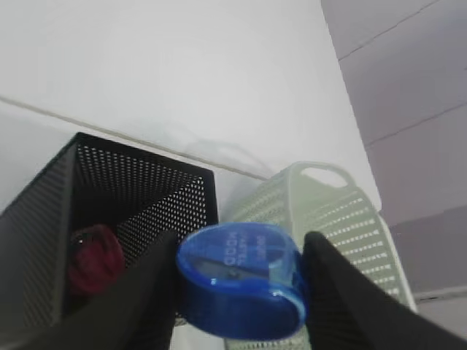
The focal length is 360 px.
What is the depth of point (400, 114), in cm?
141.5
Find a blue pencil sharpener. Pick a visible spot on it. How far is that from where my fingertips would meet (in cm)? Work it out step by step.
Where the fingertips would meet: pixel (240, 257), depth ≈ 12.0 cm
Blue pencil sharpener: pixel (241, 278), depth ≈ 9.1 cm
Ahead = object depth - fingertip depth = 9.1 - 12.0 = -2.9 cm
Right of the fingertips ≈ 0.0 cm
Down from the fingertips ≈ -0.2 cm
Straight-line distance = √(ahead² + right² + down²) = √((-2.9)² + 0.0² + (-0.2)²) = 2.9 cm
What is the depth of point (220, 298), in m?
0.09
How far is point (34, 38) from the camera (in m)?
0.27
